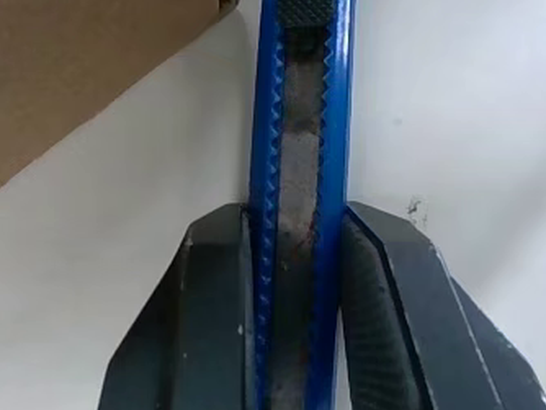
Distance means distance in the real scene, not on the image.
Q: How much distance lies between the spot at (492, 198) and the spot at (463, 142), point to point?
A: 0.011 m.
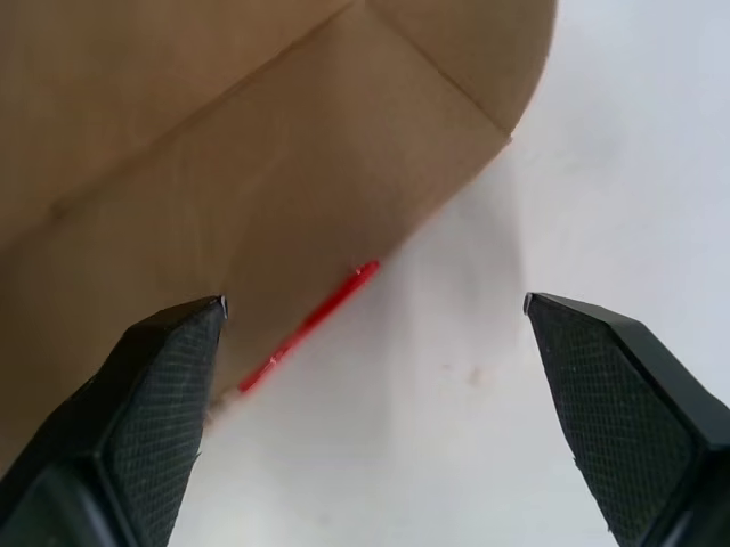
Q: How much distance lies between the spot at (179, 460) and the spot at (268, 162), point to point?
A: 0.075 m.
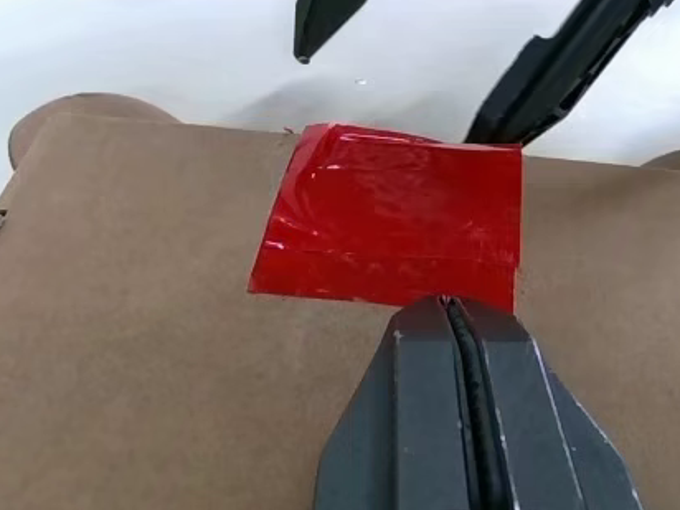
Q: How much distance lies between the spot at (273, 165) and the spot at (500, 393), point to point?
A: 0.084 m.
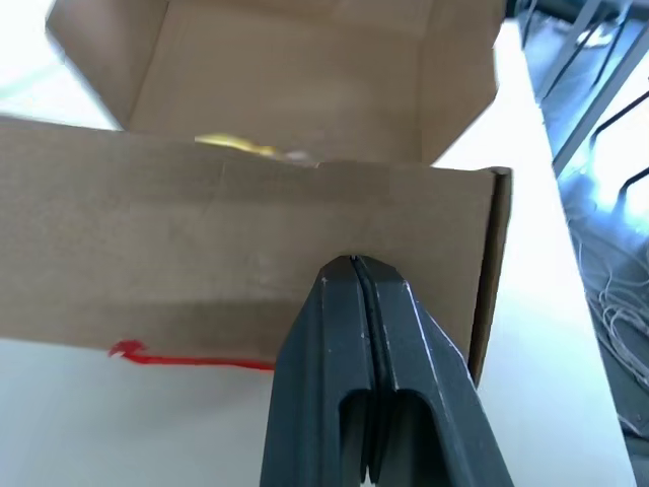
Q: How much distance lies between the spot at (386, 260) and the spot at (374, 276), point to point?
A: 0.020 m.
